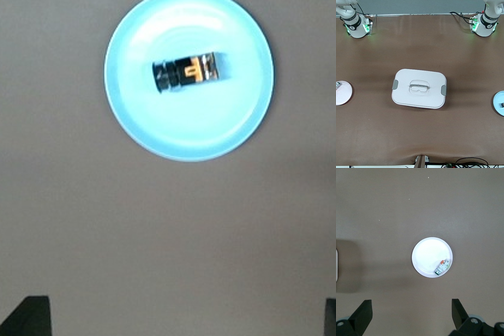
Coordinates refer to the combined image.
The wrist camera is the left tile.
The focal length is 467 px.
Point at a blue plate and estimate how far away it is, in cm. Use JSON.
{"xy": [136, 100], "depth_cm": 52.2}
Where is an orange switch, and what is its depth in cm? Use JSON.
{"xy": [186, 71], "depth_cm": 48.1}
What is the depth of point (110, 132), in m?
0.544
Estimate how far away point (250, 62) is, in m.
0.498
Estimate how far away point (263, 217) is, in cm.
54.7
